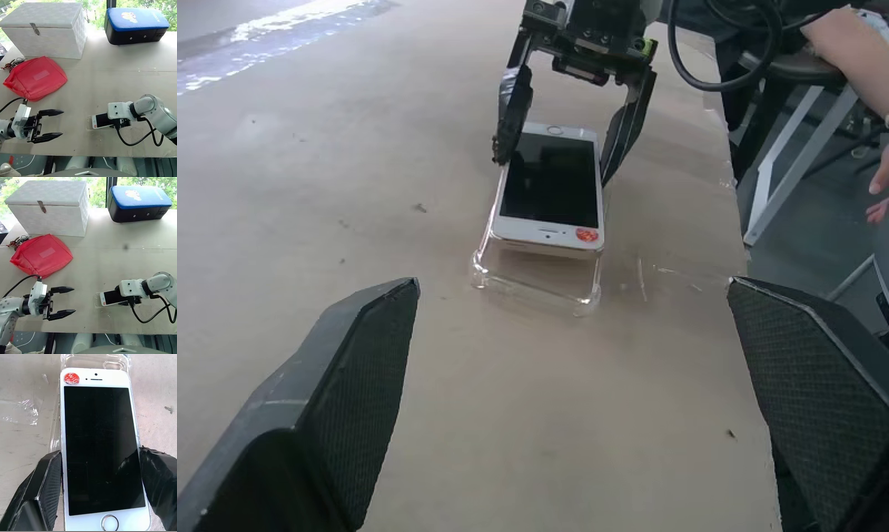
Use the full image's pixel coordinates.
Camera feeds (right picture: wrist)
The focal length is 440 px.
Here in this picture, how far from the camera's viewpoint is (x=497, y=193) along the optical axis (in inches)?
9.07

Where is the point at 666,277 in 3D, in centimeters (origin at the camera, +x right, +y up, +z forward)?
(6.8, -0.5, 22.5)

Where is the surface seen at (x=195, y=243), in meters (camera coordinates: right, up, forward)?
(-0.147, 0.010, 0.187)

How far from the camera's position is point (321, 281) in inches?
7.29

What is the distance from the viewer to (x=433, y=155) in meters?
0.266

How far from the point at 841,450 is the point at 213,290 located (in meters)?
0.204

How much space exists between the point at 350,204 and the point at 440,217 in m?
0.047

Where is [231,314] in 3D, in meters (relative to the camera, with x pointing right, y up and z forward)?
(-0.116, -0.018, 0.165)

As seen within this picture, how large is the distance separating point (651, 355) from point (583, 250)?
0.057 metres

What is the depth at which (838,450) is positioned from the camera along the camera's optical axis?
0.064m

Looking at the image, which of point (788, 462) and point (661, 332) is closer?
point (788, 462)

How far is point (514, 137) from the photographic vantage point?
24.3 centimetres

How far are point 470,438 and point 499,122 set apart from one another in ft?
0.547

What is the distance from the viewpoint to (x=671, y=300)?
0.214 metres

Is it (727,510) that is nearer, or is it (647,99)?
(727,510)

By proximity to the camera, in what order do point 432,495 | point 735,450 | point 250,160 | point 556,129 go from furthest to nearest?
point 556,129
point 250,160
point 735,450
point 432,495

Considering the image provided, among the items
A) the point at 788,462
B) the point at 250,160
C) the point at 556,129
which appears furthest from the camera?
the point at 556,129

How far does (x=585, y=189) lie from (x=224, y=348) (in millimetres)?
179

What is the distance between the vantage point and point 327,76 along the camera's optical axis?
1.014ft

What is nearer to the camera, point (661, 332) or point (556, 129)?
point (661, 332)

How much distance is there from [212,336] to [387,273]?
0.068 metres

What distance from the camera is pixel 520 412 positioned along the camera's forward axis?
0.518 ft

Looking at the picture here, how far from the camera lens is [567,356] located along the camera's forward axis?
0.180 metres
